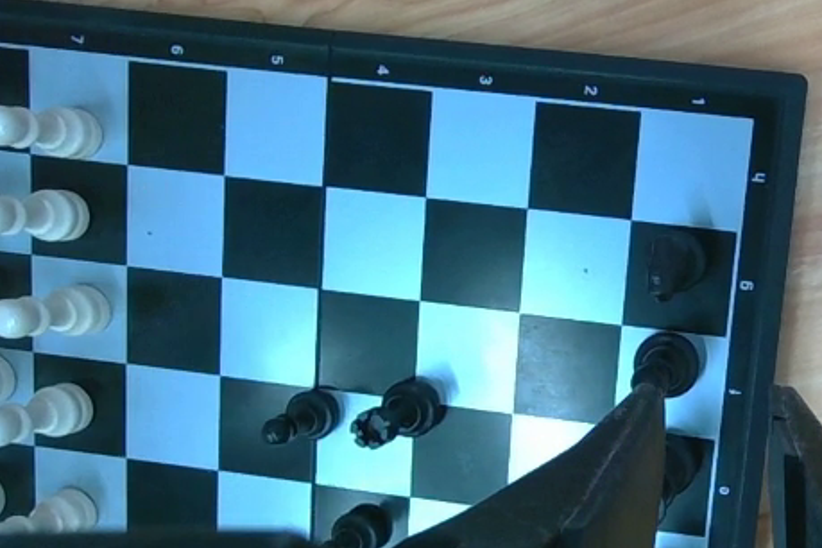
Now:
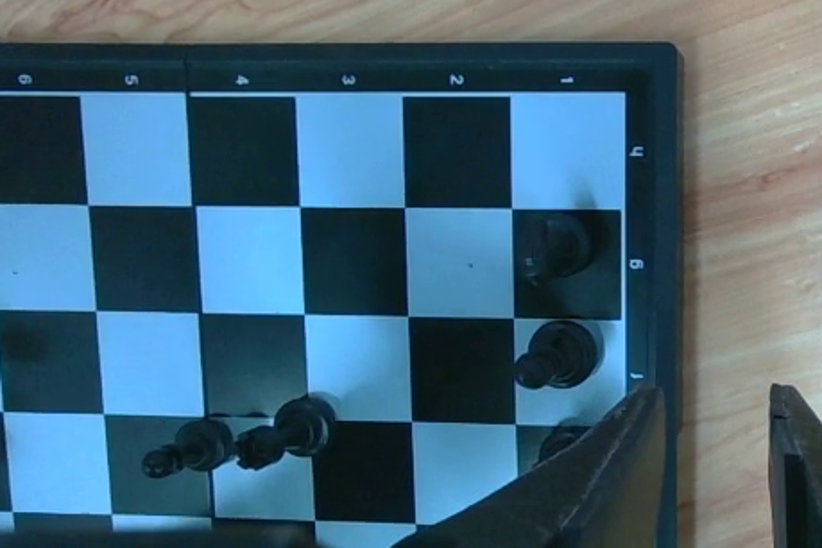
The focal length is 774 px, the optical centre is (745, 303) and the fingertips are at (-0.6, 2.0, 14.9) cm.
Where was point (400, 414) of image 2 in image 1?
[502, 405]
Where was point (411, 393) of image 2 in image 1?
[514, 386]
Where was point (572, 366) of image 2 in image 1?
[679, 377]
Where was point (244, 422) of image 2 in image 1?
[351, 397]
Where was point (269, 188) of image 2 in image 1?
[398, 177]
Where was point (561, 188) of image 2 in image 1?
[681, 206]
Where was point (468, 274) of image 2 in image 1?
[582, 279]
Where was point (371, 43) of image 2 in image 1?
[511, 46]
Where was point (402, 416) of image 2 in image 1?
[504, 407]
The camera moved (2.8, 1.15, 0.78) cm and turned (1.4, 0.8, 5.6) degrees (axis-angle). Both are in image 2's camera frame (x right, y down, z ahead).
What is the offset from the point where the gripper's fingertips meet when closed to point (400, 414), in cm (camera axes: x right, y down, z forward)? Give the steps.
Same point in image 1: (502, 405)
Lens distortion: small
Without the rotation = (502, 405) rotated by (-1.4, -0.8, -5.6) degrees = (501, 449)
Shift in x = 501 − 400 = 101 px
Pixels from centre = 501 − 745 = -244 px
Depth = (focal length × move right − pixels from centre × move ahead) ÷ shift = (774 × 2.8 − (-244) × 0.78) ÷ 101 = (2167.2 − (-190.32)) ÷ 101 = 2357.52 ÷ 101 = 23.3 cm
Right of the camera = (x − centre x) × depth ÷ focal length = (400 − 745) × 23.3 ÷ 774 = -10.4 cm
Down from the camera = (y − centre y) × depth ÷ focal length = (414 − 303) × 23.3 ÷ 774 = 3.3 cm
Offset = (right, down, depth) − fingertips = (-10.4, 3.3, 23.3) − (-0.6, 2.0, 14.9) = (-9.8, 1.3, 8.4) cm
Between the fingers? no
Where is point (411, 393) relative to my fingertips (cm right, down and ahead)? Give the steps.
Same point in image 1: (514, 386)
Lens distortion: small
Without the rotation = (514, 386) rotated by (-1.4, -0.8, -5.6) degrees = (512, 428)
Shift in x = 512 − 411 = 101 px
Pixels from centre = 512 − 745 = -233 px
Depth = (focal length × move right − pixels from centre × move ahead) ÷ shift = (774 × 2.8 − (-233) × 0.78) ÷ 101 = (2167.2 − (-181.74)) ÷ 101 = 2348.94 ÷ 101 = 23.3 cm
Right of the camera = (x − centre x) × depth ÷ focal length = (411 − 745) × 23.3 ÷ 774 = -10.1 cm
Down from the camera = (y − centre y) × depth ÷ focal length = (393 − 303) × 23.3 ÷ 774 = 2.7 cm
Offset = (right, down, depth) − fingertips = (-10.1, 2.7, 23.3) − (-0.6, 2.0, 14.9) = (-9.5, 0.7, 8.4) cm
Between the fingers? no
